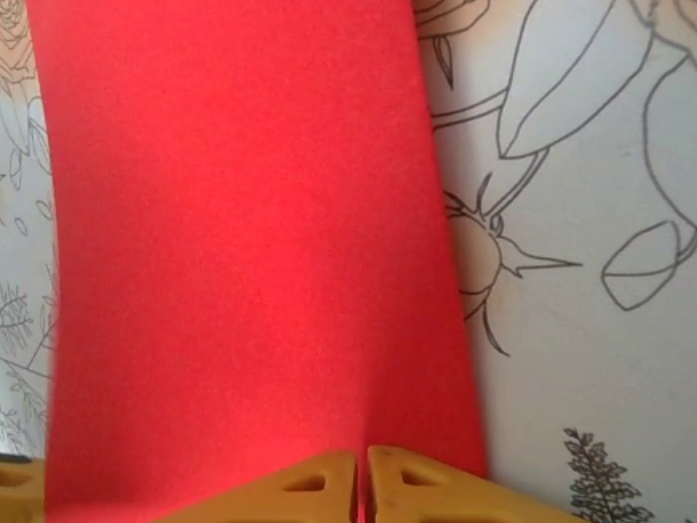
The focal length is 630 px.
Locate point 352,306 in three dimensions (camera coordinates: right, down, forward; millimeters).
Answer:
(1, 6, 85)

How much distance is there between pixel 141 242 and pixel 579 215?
0.079 metres

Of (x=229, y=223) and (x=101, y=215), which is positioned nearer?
(x=229, y=223)

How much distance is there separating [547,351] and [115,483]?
0.319 feet

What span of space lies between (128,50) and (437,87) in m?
0.058

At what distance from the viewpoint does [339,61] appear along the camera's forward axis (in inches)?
3.04

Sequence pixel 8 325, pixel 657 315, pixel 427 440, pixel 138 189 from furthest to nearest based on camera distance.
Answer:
pixel 8 325 → pixel 138 189 → pixel 427 440 → pixel 657 315

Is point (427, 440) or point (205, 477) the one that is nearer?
point (427, 440)

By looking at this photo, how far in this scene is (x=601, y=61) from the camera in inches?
2.35

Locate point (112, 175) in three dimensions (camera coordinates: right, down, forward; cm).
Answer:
(-4.3, -1.6, 11.5)

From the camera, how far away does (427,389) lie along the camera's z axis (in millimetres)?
81

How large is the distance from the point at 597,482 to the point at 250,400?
5.6 centimetres

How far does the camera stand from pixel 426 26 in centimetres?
7.1

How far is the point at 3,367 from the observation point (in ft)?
0.622

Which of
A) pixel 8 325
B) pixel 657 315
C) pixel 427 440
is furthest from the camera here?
pixel 8 325

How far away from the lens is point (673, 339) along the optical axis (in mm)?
62

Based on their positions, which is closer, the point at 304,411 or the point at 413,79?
the point at 413,79

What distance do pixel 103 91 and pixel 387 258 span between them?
2.55 inches

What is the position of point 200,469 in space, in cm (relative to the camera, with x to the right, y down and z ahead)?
(-2.7, 3.9, 11.8)

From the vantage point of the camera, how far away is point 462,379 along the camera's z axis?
0.078 metres

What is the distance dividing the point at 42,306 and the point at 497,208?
0.430ft

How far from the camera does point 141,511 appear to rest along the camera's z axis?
4.99 inches

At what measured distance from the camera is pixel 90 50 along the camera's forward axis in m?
0.111
